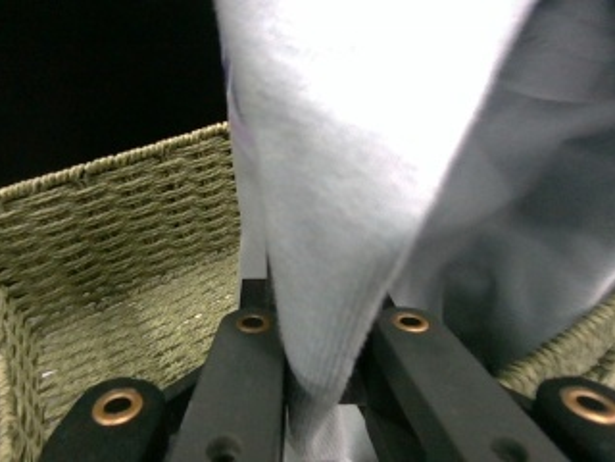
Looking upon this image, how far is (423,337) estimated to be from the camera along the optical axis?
7.1cm

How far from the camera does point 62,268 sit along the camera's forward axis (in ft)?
0.927

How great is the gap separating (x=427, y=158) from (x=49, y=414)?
10.84 inches

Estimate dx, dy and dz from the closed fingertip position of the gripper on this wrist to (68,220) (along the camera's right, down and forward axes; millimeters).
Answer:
(-161, -14, 157)

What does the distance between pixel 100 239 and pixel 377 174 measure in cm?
27.7

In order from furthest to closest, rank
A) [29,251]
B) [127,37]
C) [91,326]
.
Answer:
[127,37] > [91,326] > [29,251]

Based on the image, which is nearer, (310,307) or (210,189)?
(310,307)

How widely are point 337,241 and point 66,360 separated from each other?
282 millimetres

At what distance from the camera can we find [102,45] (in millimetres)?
499

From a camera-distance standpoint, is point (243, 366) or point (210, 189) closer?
point (243, 366)

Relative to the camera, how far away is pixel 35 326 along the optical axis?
11.36 inches

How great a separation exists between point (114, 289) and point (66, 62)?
336 mm

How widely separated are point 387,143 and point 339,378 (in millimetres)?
41

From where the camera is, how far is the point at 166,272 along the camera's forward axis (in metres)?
0.332

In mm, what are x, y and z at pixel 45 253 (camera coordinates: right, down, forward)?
(-180, 15, 271)

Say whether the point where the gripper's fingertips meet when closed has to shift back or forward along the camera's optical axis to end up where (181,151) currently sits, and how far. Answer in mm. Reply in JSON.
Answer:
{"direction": "forward", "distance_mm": 177}

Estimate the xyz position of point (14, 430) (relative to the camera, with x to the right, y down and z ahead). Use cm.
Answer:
(-13.0, 8.9, 17.4)

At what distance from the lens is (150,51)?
1.750 ft

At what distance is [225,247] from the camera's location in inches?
13.88

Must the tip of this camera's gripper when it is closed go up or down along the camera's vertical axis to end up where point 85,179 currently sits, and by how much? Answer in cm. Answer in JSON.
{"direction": "up", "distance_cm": 4.0}

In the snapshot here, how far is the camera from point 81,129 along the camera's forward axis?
52.6 centimetres

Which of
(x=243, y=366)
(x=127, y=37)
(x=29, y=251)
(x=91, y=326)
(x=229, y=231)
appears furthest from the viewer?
(x=127, y=37)

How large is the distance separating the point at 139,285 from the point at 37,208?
0.322 feet

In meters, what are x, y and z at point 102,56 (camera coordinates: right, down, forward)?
(-0.258, -0.220, 0.505)

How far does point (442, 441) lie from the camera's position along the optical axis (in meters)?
0.052

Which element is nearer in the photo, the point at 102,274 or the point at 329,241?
the point at 329,241

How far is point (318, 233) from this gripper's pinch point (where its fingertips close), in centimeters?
4.7
